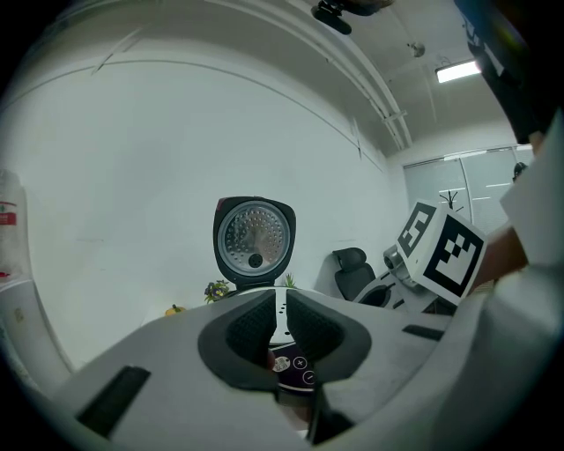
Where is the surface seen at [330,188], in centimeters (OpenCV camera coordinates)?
(39.2, -29.5, 99.8)

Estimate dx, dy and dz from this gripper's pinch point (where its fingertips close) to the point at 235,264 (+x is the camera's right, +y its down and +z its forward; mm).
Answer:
(-140, 61, 256)

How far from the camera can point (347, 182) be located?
1.15 m

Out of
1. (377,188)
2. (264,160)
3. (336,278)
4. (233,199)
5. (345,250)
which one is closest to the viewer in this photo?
(233,199)

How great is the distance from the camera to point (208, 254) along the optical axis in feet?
1.73

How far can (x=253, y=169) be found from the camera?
0.66 meters

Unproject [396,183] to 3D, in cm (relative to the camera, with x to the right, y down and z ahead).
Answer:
(212.6, -77.2, 196.1)

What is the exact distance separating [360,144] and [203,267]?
6.893 ft

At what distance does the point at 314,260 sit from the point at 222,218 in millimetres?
689

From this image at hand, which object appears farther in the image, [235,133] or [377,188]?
[377,188]

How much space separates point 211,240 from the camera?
1.759 feet

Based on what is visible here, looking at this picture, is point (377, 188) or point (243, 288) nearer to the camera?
point (243, 288)

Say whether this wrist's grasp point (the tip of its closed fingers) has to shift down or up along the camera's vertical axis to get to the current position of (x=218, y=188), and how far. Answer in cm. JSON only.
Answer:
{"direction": "up", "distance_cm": 22.3}

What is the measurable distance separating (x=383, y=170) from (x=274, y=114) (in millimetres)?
2216

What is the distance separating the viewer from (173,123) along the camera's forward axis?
0.43 m

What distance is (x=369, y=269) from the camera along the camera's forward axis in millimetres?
1002

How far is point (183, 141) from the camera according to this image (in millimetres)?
471

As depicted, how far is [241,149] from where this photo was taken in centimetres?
62.4

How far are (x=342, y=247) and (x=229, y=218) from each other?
3.179 ft

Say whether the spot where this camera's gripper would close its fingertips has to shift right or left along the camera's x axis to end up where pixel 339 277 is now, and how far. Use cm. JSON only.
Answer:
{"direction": "right", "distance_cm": 37.5}

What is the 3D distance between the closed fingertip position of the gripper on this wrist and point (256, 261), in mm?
311

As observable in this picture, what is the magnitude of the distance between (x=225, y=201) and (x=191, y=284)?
16.47 inches

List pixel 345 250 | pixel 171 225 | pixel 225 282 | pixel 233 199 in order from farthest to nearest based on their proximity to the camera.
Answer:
pixel 345 250, pixel 225 282, pixel 171 225, pixel 233 199

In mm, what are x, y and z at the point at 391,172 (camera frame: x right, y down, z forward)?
(2092, -1007, 2002)

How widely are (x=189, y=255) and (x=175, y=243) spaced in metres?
0.08

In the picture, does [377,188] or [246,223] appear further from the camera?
[377,188]

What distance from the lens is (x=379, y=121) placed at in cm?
155.7
